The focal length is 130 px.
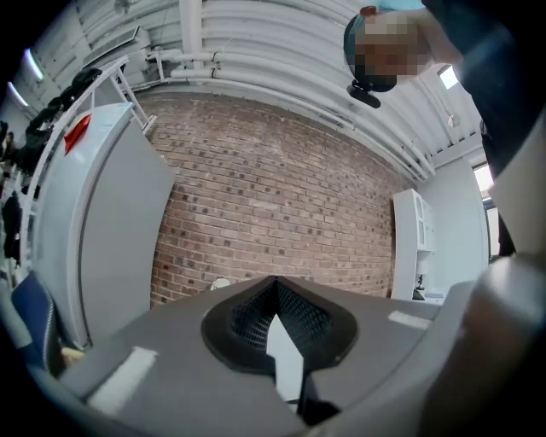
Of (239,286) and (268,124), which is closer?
(239,286)

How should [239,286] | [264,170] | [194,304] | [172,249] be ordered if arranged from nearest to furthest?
[194,304] → [239,286] → [172,249] → [264,170]

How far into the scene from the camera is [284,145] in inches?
38.70

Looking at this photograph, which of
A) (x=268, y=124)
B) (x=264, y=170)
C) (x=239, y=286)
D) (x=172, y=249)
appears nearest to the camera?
(x=239, y=286)

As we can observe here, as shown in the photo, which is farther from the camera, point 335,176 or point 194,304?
point 335,176

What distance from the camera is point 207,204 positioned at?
761 millimetres

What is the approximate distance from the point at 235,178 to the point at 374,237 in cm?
134.6

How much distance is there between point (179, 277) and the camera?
2.102 ft

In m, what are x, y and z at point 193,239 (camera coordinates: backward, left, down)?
(-0.705, 0.491, 0.139)

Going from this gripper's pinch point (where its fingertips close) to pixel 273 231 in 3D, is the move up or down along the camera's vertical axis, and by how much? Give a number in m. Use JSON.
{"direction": "down", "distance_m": 0.045}

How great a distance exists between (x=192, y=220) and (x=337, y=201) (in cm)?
108.2

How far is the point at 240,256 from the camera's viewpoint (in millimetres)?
758

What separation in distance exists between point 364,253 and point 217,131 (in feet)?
5.278

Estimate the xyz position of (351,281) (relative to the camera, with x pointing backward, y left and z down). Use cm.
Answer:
(-92.3, -64.7, 54.1)

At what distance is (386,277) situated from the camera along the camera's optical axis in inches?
40.94

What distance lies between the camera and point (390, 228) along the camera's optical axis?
3.821 ft

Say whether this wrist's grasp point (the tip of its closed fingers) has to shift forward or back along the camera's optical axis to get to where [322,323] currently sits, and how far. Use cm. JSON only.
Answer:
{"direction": "back", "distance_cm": 5.4}

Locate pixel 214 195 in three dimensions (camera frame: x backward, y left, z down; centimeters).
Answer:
(-78.0, 38.2, -13.2)

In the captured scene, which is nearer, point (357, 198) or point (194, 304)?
point (194, 304)

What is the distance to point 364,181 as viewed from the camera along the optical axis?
1164 mm

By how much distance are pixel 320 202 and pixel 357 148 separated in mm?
970

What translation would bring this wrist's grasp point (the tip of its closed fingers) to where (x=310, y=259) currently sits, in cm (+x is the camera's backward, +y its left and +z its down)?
(-75.6, -24.2, 24.5)

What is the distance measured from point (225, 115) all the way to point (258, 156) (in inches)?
20.28

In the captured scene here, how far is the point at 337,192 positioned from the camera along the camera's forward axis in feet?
3.384

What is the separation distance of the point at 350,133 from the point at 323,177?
828mm

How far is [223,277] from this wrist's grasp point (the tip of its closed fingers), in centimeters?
74.7

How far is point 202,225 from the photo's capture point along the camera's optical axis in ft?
2.404
